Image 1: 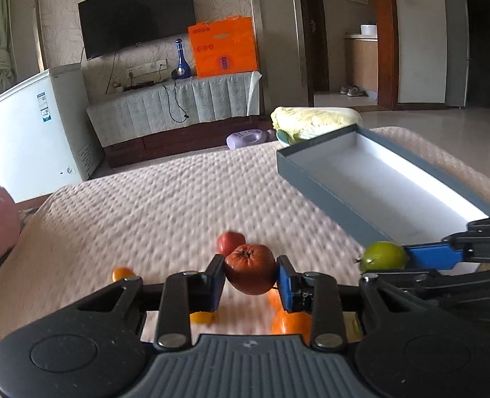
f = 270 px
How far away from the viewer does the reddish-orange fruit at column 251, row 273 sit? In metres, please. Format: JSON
{"result_m": 0.135}
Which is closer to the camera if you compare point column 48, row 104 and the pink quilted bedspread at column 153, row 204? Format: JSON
{"result": "pink quilted bedspread at column 153, row 204"}
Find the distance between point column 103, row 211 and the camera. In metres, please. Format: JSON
{"result_m": 0.434}
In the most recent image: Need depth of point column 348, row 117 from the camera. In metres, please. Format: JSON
{"result_m": 0.471}
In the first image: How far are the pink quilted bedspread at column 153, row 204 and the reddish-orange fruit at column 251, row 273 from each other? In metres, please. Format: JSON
{"result_m": 0.339}
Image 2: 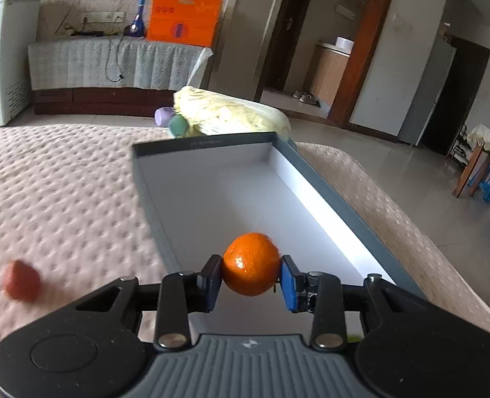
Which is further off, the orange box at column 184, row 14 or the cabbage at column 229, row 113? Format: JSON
{"result": "orange box"}
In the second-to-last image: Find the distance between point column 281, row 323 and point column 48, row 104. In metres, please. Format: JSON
{"result_m": 1.806}
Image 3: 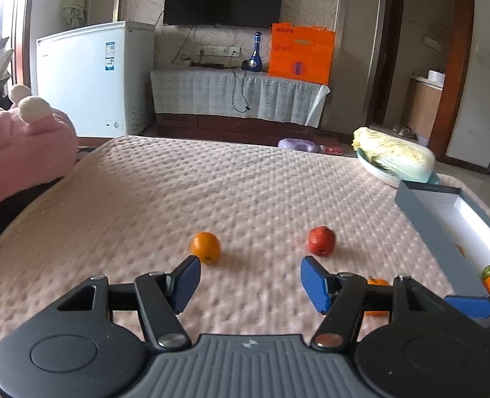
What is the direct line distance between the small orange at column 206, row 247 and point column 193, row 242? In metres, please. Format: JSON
{"result_m": 0.018}
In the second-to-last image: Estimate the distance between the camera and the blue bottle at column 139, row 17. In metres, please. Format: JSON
{"result_m": 1.369}
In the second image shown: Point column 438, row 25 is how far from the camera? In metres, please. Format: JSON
{"result_m": 1.841}
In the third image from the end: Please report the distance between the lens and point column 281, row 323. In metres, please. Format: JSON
{"result_m": 0.195}
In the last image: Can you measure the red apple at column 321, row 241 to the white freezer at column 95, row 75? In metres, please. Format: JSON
{"result_m": 1.784}
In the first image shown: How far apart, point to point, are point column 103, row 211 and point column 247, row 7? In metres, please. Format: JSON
{"result_m": 2.008}
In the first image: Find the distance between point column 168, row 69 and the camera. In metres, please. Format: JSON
{"result_m": 1.869}
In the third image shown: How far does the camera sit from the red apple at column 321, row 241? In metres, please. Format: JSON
{"result_m": 0.288}
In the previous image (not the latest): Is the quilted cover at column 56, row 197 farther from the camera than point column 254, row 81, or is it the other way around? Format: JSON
{"result": "point column 254, row 81"}
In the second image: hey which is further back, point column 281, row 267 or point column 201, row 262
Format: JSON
{"result": "point column 201, row 262"}
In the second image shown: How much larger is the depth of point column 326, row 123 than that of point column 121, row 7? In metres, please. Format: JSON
{"result_m": 1.153}
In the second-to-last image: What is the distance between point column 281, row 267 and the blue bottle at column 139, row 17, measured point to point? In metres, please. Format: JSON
{"result_m": 1.897}
